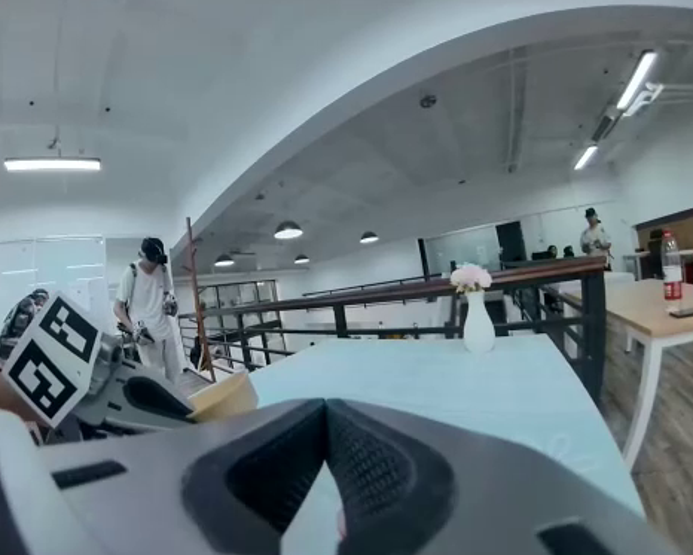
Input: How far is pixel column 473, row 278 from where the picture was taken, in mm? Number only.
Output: 650
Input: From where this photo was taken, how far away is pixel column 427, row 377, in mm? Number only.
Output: 581
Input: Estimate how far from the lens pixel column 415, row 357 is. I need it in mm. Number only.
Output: 741
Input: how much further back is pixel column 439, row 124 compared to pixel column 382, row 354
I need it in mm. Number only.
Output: 2583
